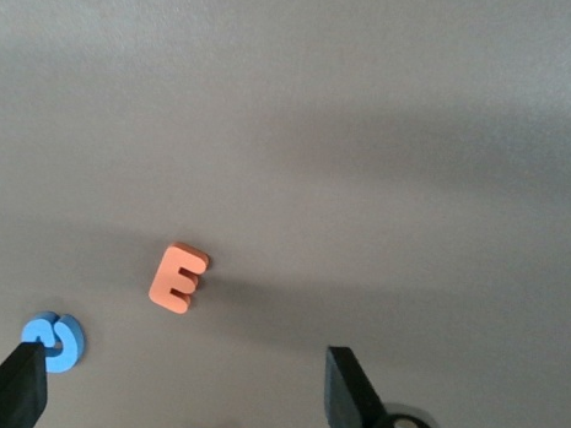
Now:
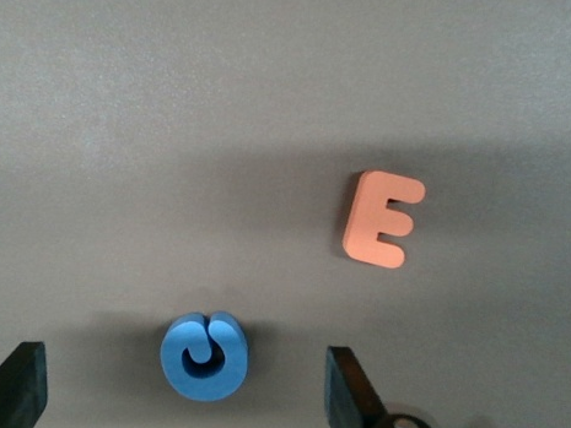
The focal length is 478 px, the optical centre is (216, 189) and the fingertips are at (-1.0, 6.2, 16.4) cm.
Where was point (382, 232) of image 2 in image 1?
[174, 288]
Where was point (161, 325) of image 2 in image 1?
[27, 315]
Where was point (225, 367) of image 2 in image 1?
[63, 353]
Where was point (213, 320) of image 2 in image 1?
[58, 321]
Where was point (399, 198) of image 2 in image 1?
[187, 268]
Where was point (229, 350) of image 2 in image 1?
[66, 342]
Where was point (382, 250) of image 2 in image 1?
[173, 300]
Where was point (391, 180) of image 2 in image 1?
[182, 255]
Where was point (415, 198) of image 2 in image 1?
[198, 270]
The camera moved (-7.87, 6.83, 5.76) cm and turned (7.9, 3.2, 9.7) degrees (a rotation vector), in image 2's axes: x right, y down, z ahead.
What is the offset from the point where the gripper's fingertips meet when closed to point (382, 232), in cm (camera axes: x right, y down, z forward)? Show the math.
Same point in image 1: (174, 288)
Lens distortion: small
Without the rotation = (174, 288) rotated by (-7.9, -3.2, -9.7) degrees = (169, 368)
Disparity in x = 169 − 382 = -213 px
Pixels from centre = 169 − 216 = -47 px
Depth = (focal length × move right − pixels from centre × move ahead) ÷ disparity = (478 × (-7.87) − (-47) × 5.76) ÷ (-213) = (-3761.86 − (-270.72)) ÷ (-213) = -3491.14 ÷ (-213) = 16.4 cm
Right of the camera = (x − centre x) × depth ÷ focal length = (382 − 216) × 16.4 ÷ 478 = 5.7 cm
Down from the camera = (y − centre y) × depth ÷ focal length = (232 − 189) × 16.4 ÷ 478 = 1.5 cm
From the fingertips = (right, down, depth) − fingertips = (5.7, 1.5, 16.4) − (-1.0, 6.2, 16.4) = (6.7, -4.7, 0.0) cm
Would the fingertips close on that exact spot? no
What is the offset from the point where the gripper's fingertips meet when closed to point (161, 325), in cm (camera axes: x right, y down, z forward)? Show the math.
Same point in image 1: (27, 315)
Lens distortion: small
Without the rotation = (27, 315) rotated by (-7.9, -3.2, -9.7) degrees = (16, 428)
Disparity in x = 16 − 161 = -145 px
Pixels from centre = 16 − 216 = -200 px
Depth = (focal length × move right − pixels from centre × move ahead) ÷ disparity = (478 × (-7.87) − (-200) × 5.76) ÷ (-145) = (-3761.86 − (-1152)) ÷ (-145) = -2609.86 ÷ (-145) = 18.0 cm
Right of the camera = (x − centre x) × depth ÷ focal length = (161 − 216) × 18.0 ÷ 478 = -2.1 cm
Down from the camera = (y − centre y) × depth ÷ focal length = (325 − 189) × 18.0 ÷ 478 = 5.1 cm
From the fingertips = (right, down, depth) − fingertips = (-2.1, 5.1, 18.0) − (-1.0, 6.2, 16.4) = (-1.1, -1.1, 1.6) cm
Would the fingertips close on that exact spot? no
